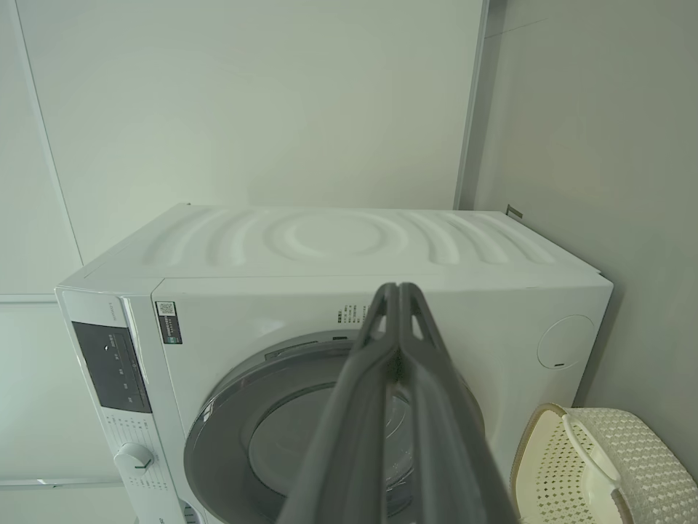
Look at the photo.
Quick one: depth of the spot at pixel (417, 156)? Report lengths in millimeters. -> roughly 1020 mm
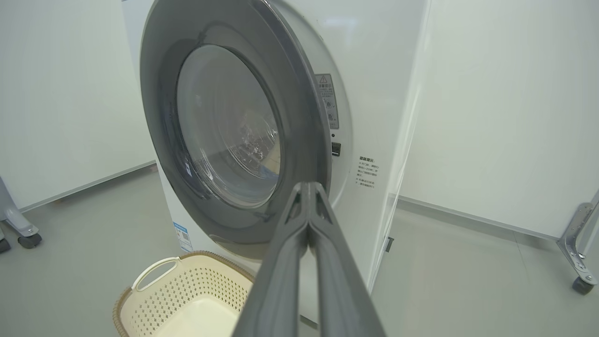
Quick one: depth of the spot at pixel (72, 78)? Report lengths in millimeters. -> roughly 816 mm
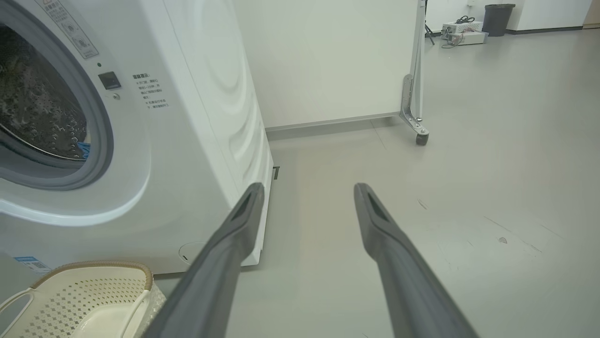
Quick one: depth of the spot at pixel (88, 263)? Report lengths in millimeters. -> roughly 450 mm
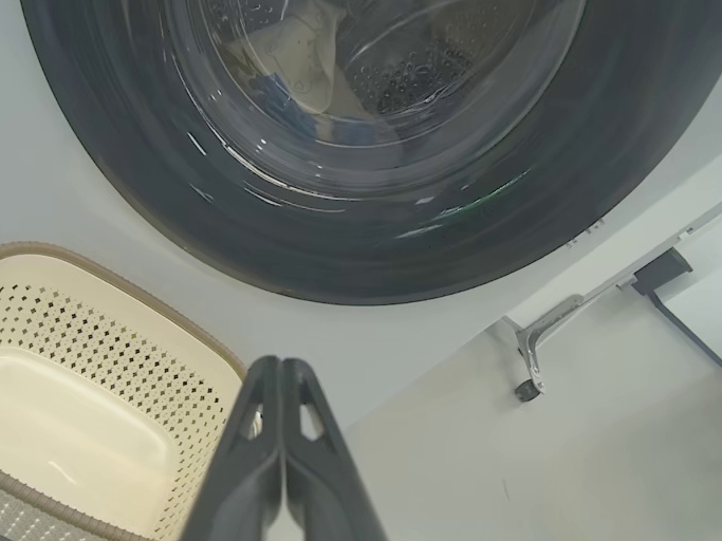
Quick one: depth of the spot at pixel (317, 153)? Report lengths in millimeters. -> roughly 435 mm
